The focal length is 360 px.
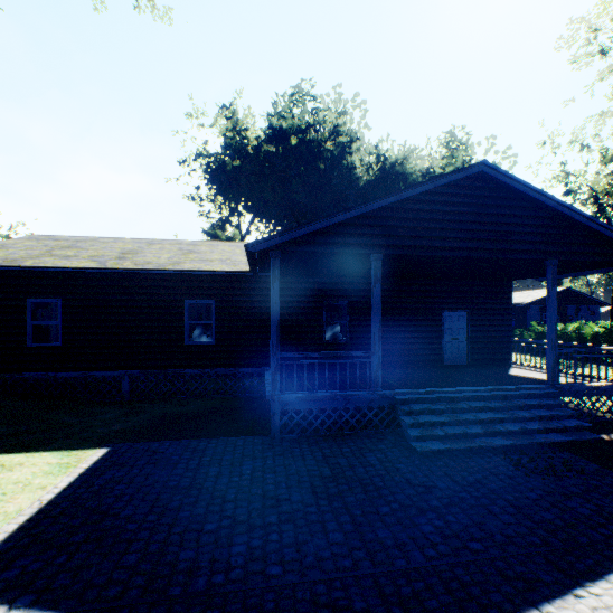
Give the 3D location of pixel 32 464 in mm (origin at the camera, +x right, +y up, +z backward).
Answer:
(-5370, -3125, -7265)

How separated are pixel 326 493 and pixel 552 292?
8.09m

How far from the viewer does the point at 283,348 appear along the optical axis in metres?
13.5

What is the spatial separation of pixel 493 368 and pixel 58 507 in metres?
13.3

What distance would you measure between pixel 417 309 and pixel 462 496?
9.29 meters

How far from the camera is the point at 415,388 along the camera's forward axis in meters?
9.45

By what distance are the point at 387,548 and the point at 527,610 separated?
5.07 feet

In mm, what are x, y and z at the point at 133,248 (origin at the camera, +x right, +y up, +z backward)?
(-6977, 2333, -15055)

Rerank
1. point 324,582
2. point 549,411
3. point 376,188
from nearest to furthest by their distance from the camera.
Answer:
point 324,582
point 549,411
point 376,188

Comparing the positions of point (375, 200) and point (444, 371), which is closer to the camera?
point (375, 200)

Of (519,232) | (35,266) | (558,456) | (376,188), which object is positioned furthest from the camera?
(376,188)

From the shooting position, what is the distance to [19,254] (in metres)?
12.9

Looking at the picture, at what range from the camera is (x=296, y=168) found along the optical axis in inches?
1795

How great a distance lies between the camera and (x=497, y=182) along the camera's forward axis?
358 inches

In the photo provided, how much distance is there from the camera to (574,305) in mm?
42140

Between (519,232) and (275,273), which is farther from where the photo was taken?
(519,232)

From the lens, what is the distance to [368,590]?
365cm

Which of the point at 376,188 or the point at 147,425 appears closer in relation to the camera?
the point at 147,425

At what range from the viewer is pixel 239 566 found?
4.10m

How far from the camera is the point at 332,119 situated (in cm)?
4626

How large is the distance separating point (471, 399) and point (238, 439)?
5962 mm

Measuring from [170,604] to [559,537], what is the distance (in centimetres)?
476

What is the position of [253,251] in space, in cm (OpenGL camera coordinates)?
(-114, 121, -794)
